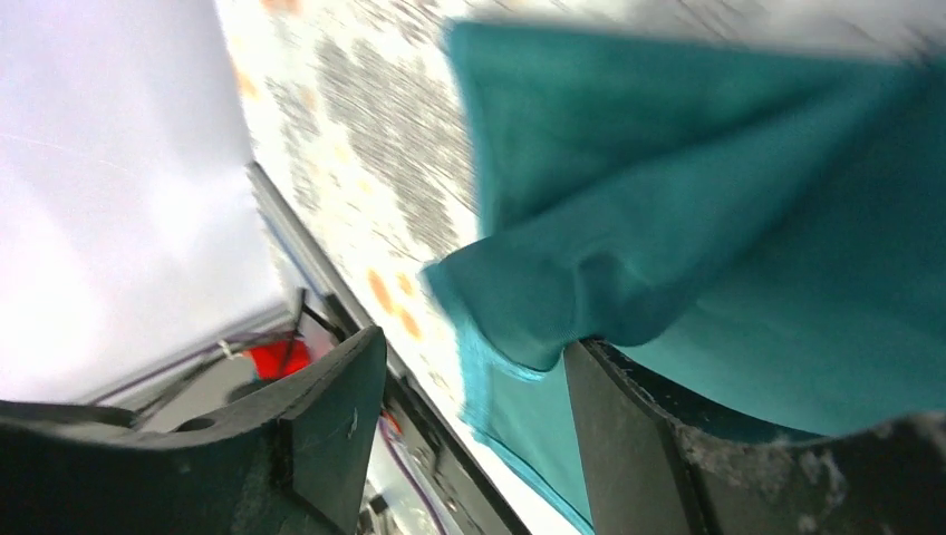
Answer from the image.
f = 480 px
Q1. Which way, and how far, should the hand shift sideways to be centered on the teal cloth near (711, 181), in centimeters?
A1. right by 5.2 centimeters

